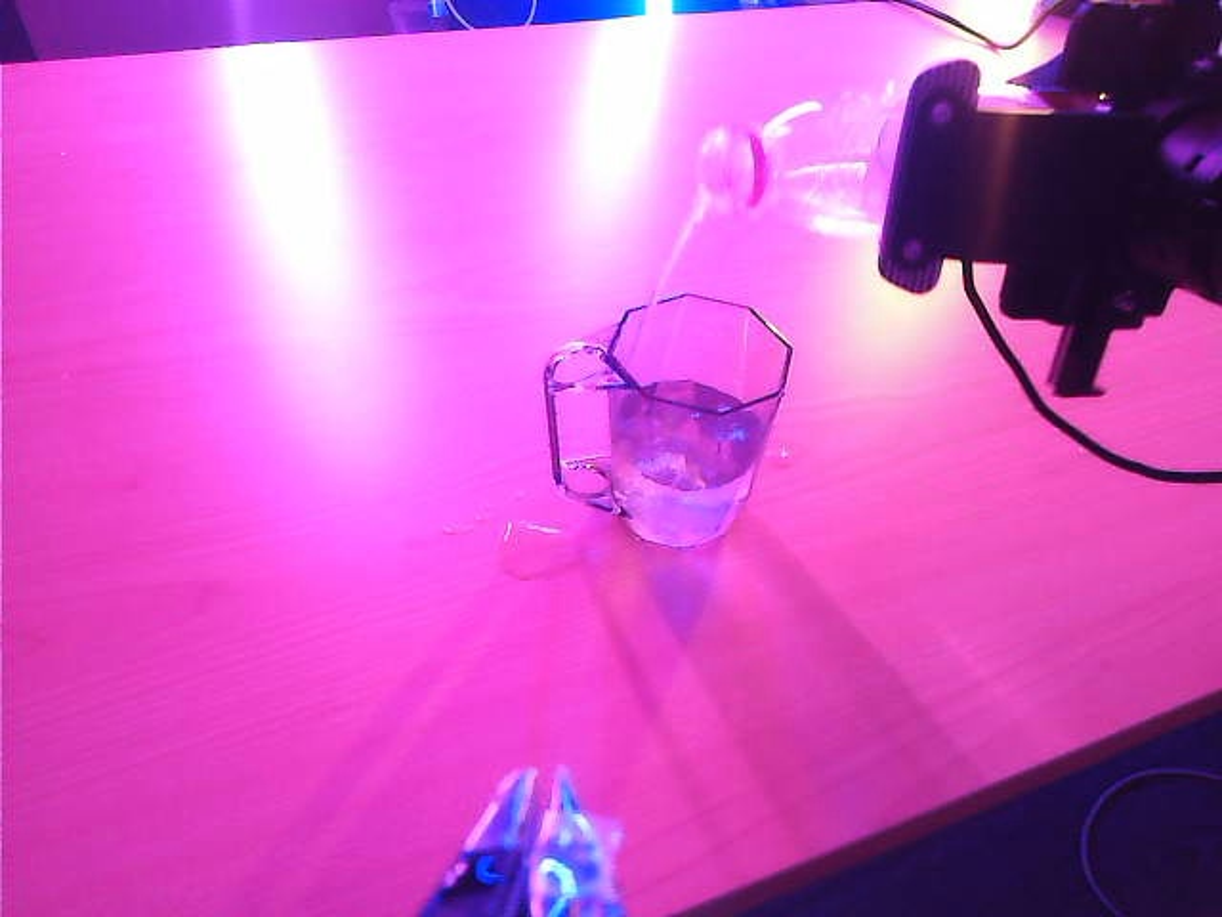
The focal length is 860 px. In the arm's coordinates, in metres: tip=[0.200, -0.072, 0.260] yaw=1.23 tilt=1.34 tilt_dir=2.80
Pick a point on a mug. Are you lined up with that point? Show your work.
Mug: pixel (694, 425)
Where the gripper would land if lowered straight down: below the image
Gap right in the image ~ 0.038 m
Gap up in the image ~ 0.230 m
Image right, in the arm's axes = (cos(yaw), sin(yaw)) = (cos(1.23), sin(1.23)) = (0.334, 0.942)
Image up, in the arm's axes = (-sin(yaw), cos(yaw)) = (-0.942, 0.334)
Move = gap right * image right + gap up * image up = 0.038 * (0.334, 0.942) + 0.230 * (-0.942, 0.334) = (-0.204, 0.113) m
New position = tip + move = (0.200, -0.072) + (-0.204, 0.113) = (-0.004, 0.041) m
Distance to move = sqrt((-0.204)**2 + 0.113**2) = 0.233 m
Lined up (within 0.02 m)? 0.233 >= 0.02, so no
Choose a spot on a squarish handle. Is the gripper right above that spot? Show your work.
Squarish handle: pixel (571, 425)
Where the gripper would land if lowered straight down: below the image
Gap right in the image ~ -0.019 m
Gap up in the image ~ 0.328 m
Image right, in the arm's axes = (cos(yaw), sin(yaw)) = (cos(1.23), sin(1.23)) = (0.334, 0.942)
Image up, in the arm's axes = (-sin(yaw), cos(yaw)) = (-0.942, 0.334)
Move = gap right * image right + gap up * image up = -0.019 * (0.334, 0.942) + 0.328 * (-0.942, 0.334) = (-0.315, 0.092) m
New position = tip + move = (0.200, -0.072) + (-0.315, 0.092) = (-0.115, 0.020) m
Distance to move = sqrt((-0.315)**2 + 0.092**2) = 0.328 m
Lined up (within 0.02 m)? 0.328 >= 0.02, so no
